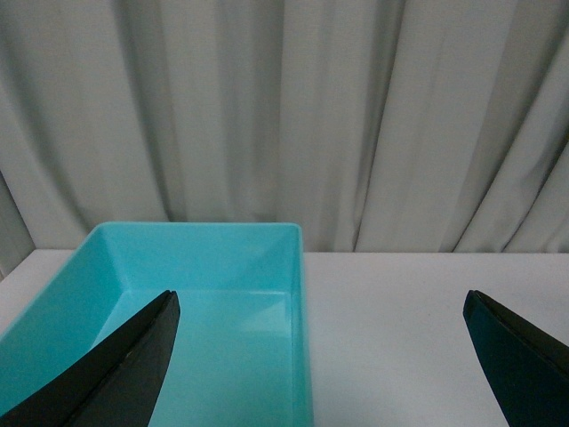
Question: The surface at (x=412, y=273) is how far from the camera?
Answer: Approximately 51.3 centimetres.

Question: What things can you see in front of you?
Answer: A teal bin, a white table, a grey curtain and two black gripper fingers

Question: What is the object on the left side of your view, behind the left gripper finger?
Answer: An empty teal bin

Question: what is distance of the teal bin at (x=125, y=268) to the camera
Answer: 44.5 centimetres or so.

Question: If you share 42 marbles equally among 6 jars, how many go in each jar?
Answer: Each jar gets 7 marbles.

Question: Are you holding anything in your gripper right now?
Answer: No, the gripper is open with nothing between its fingers.

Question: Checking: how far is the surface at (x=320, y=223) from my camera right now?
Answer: 52.2 centimetres, roughly.

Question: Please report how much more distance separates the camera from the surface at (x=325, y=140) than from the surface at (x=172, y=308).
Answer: Just about 35.1 centimetres.

